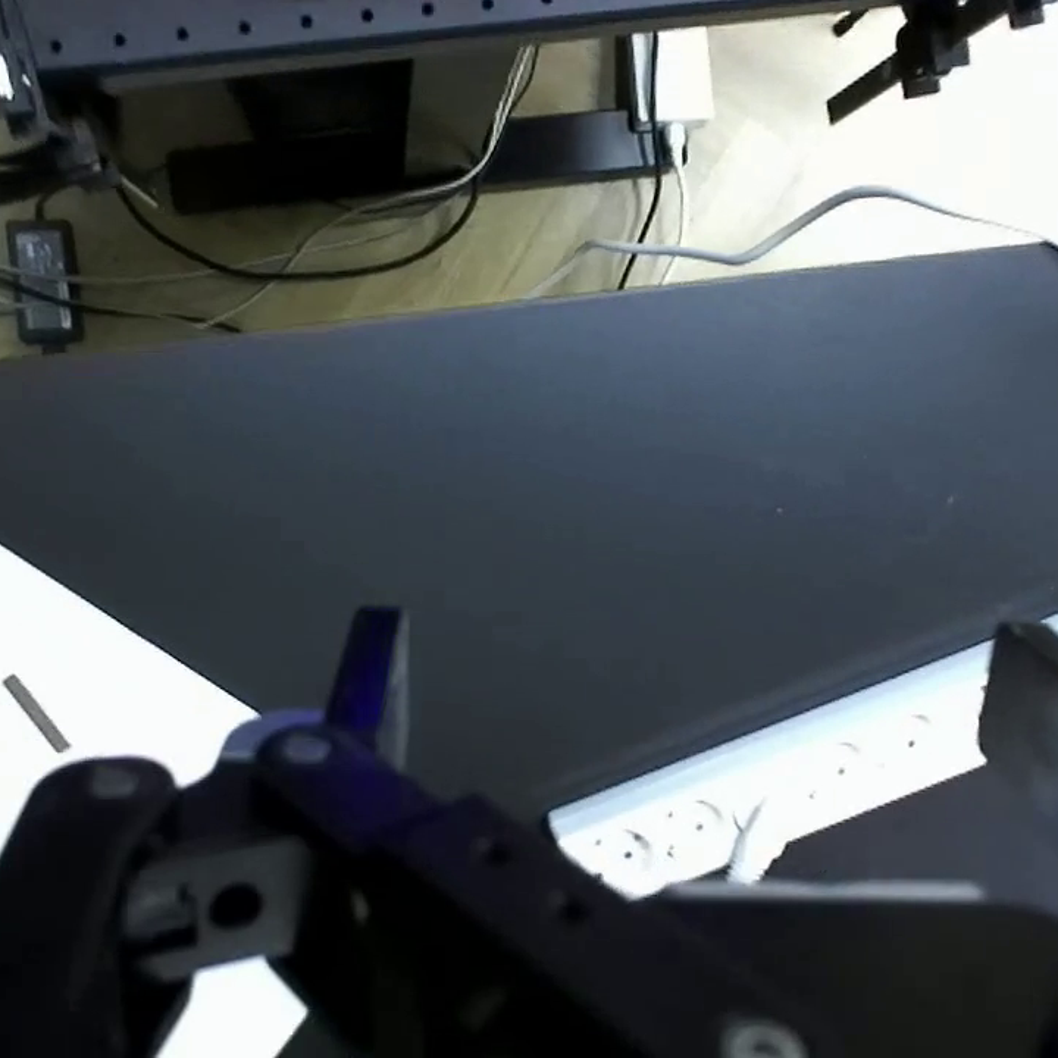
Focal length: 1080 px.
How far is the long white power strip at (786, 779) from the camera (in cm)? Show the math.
Physical size ≈ 5.9 cm
Opposite edges: (766, 728), (808, 833)
Apparent size = sqrt((808 - 766)^2 + (833 - 728)^2) = 113 px
Distance from the camera = focal length * physical size / apparent size = 1080 * 5.9 / 113 = 56.4 cm
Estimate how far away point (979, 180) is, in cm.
138.8
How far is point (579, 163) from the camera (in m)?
1.306
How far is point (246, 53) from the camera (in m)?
0.552
